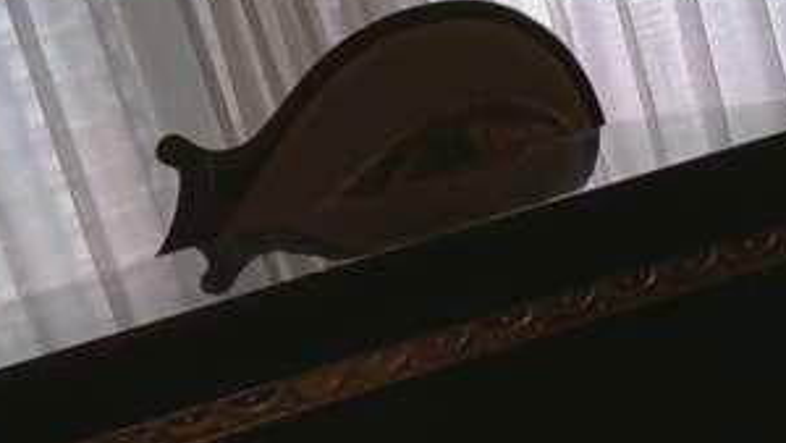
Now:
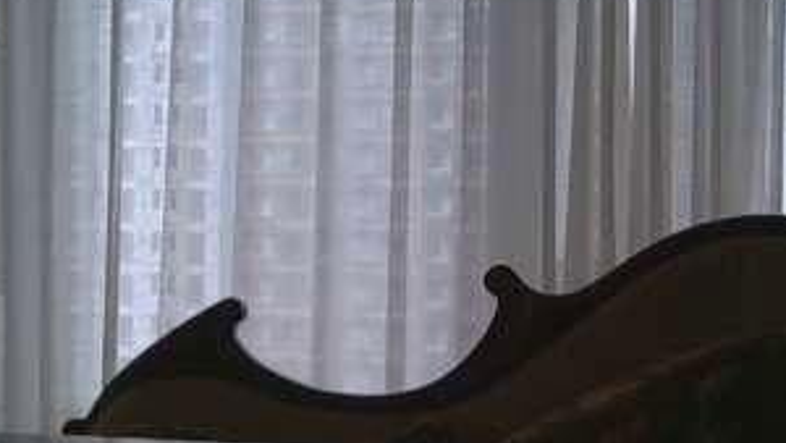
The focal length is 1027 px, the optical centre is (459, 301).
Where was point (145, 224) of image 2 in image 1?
out of view
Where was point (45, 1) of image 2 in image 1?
out of view
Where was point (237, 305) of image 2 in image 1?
out of view
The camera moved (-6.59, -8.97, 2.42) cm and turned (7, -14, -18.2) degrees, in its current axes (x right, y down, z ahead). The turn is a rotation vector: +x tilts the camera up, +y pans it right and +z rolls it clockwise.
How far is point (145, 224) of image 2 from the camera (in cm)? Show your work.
Match in image 1: out of view, so can't triangulate
Depth: about 267.4 cm
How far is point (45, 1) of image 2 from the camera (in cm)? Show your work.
Match in image 1: out of view, so can't triangulate
Depth: about 271.6 cm
